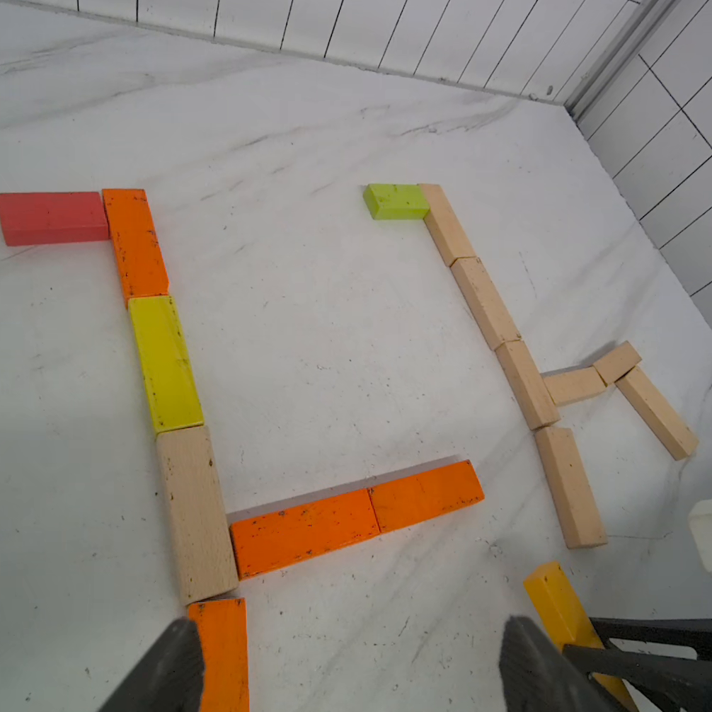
finger-to-green block at [391, 199] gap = 16.2 inches.
closer to TCP (the yellow block at [164, 359]/the plain wood block at [197, 518]) = The plain wood block.
